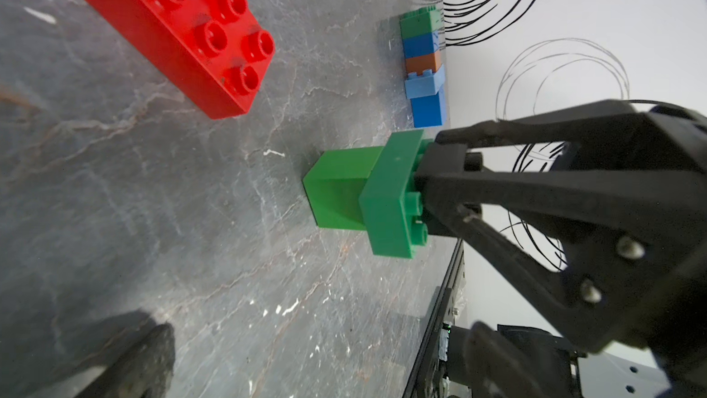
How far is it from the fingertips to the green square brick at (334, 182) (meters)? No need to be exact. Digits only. 0.08
